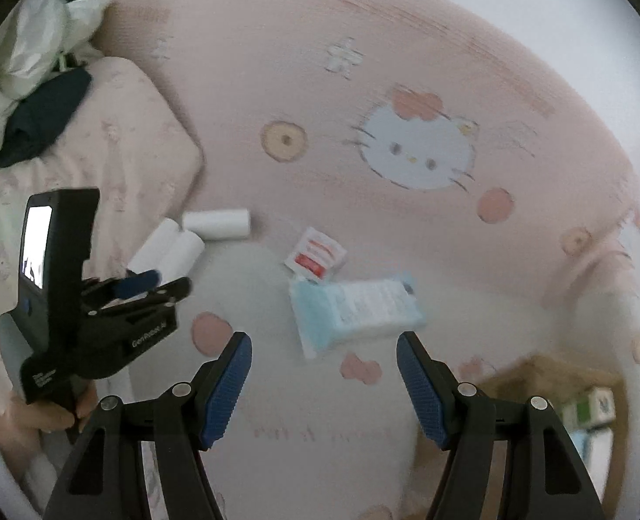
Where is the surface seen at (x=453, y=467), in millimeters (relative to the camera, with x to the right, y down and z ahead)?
(32, 50, 44)

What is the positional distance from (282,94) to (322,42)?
101 millimetres

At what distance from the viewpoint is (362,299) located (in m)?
0.355

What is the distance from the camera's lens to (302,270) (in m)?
0.374

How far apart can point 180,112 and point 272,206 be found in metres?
0.237

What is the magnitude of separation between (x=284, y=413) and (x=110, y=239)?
33.4cm

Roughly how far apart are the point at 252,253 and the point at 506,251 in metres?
0.400

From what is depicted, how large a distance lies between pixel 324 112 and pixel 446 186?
21.3cm

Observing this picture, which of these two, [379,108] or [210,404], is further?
[379,108]

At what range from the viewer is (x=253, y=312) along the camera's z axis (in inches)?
12.82

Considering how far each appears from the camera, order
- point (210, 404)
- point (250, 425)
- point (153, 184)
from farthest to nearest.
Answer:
point (153, 184) > point (250, 425) > point (210, 404)

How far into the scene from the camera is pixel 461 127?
308mm

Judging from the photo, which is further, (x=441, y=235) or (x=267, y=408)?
(x=441, y=235)

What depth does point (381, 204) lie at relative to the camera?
0.410m

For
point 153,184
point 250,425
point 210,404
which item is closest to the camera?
point 210,404

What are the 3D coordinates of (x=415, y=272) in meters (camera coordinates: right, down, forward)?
(0.157, 0.021, 0.421)

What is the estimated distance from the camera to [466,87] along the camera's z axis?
27.4 cm

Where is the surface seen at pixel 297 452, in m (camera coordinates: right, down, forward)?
(-0.024, 0.210, 0.238)

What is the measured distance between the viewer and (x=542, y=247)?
32.5cm

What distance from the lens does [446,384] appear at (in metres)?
0.075

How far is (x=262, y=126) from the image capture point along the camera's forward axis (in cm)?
37.4

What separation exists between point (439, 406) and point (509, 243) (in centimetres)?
39.8

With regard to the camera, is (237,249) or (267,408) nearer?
(267,408)
